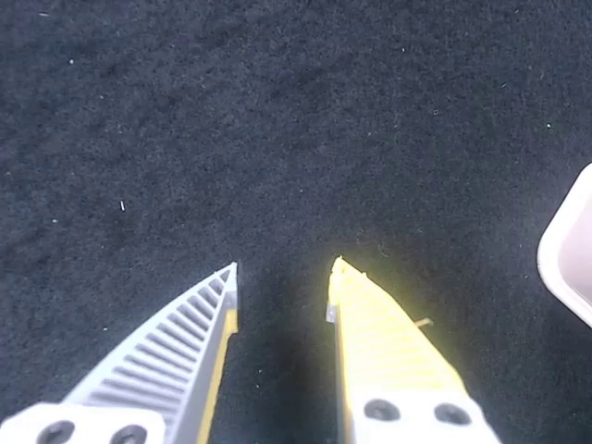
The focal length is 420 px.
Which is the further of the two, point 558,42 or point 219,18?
point 558,42

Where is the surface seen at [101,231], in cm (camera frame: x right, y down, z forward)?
(-6.4, 0.5, 14.6)

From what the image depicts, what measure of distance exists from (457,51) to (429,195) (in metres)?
0.07

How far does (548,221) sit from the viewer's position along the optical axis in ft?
0.61

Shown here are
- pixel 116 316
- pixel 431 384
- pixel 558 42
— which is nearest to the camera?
pixel 431 384

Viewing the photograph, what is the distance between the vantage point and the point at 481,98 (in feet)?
0.60

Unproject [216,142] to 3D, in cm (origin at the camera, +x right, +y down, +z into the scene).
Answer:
(-2.6, -2.7, 15.8)

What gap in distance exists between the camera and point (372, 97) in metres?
0.17

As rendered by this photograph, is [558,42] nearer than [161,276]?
No

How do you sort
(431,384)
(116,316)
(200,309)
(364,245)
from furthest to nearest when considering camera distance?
(364,245), (116,316), (200,309), (431,384)

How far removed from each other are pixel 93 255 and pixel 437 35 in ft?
0.54

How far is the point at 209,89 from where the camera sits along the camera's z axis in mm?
159

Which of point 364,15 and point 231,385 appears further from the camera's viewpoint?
point 364,15

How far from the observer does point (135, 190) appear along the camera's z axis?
0.15 metres

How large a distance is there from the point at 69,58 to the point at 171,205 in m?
0.06

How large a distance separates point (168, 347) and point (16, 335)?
77 millimetres

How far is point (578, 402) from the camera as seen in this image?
7.07 inches

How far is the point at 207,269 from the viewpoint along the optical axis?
5.99 inches

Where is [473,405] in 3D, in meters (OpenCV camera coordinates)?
(0.034, 0.034, 0.076)

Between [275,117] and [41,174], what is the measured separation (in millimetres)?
85

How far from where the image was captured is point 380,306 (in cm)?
10.9

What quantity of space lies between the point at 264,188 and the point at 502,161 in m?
0.11

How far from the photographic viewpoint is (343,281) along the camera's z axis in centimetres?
12.2
